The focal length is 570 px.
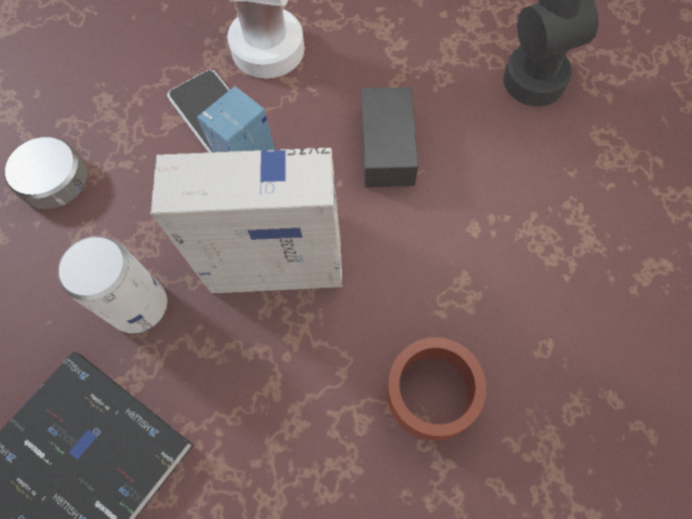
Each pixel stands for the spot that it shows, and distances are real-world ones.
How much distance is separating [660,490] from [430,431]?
245mm

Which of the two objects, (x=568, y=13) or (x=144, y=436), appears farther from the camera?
(x=568, y=13)

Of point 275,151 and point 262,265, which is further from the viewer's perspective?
point 262,265

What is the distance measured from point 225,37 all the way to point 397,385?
21.35 inches

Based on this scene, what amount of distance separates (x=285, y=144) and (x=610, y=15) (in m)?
0.50

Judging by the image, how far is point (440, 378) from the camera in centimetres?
61.5

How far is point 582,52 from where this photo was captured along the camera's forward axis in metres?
0.78

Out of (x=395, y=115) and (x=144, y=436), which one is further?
(x=395, y=115)

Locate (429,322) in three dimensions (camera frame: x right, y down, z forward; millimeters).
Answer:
(94, 71, 639)

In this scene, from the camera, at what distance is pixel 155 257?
2.233ft

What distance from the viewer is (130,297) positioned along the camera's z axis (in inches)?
22.41

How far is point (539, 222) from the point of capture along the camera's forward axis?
683mm

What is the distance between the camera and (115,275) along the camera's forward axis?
1.776 ft

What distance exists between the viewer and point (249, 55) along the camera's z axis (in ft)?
2.45

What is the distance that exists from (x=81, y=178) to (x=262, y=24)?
0.29 metres

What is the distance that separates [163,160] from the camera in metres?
0.49

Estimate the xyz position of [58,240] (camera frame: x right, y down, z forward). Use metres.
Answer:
(-0.339, -0.022, 0.693)
